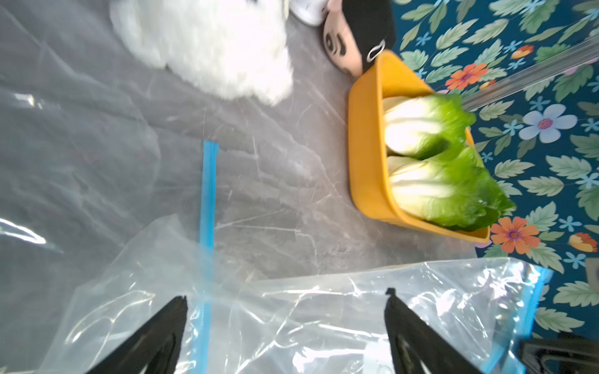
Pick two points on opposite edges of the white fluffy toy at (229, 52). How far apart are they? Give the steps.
Physical size ~ 13.8 cm
Edge pixels: (131, 52), (288, 52)
Size in the image = 288 - 131 = 157 px
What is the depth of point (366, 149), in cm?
28.0
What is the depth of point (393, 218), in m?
0.264
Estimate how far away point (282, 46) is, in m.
0.205
